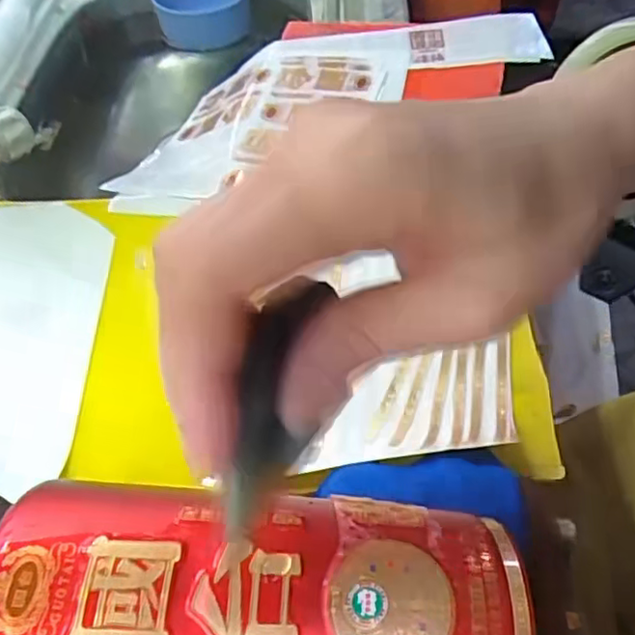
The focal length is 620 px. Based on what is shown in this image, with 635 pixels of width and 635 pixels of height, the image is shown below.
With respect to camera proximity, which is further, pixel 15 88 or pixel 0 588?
pixel 15 88

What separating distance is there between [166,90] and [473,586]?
708mm

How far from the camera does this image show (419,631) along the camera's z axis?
7.03 inches

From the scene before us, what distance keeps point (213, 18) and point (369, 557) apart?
695 mm

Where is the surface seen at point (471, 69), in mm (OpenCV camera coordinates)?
(142, -228, 564)

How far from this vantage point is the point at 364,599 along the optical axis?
181mm

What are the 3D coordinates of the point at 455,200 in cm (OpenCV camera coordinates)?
(3.1, -2.6, 13.5)

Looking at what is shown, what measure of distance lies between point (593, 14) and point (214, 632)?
2810 millimetres

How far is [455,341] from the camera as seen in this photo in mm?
156

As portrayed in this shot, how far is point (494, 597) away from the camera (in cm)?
18.7

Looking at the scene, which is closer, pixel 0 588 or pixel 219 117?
pixel 0 588

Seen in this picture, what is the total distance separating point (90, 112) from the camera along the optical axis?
77.6cm

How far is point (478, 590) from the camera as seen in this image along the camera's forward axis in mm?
187

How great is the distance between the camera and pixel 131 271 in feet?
1.510

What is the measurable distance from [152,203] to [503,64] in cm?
34.1

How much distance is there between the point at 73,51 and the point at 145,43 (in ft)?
0.305

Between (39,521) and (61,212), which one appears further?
(61,212)

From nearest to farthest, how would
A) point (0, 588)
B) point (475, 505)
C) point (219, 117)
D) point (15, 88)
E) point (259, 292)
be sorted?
point (259, 292) < point (0, 588) < point (475, 505) < point (219, 117) < point (15, 88)

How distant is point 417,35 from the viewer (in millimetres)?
595

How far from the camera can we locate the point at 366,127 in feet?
0.431

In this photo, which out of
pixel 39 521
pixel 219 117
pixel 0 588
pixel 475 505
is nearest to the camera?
pixel 0 588

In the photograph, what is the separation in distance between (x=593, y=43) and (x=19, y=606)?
0.283 metres

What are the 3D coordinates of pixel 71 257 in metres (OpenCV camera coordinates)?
(-0.180, -0.044, 0.465)
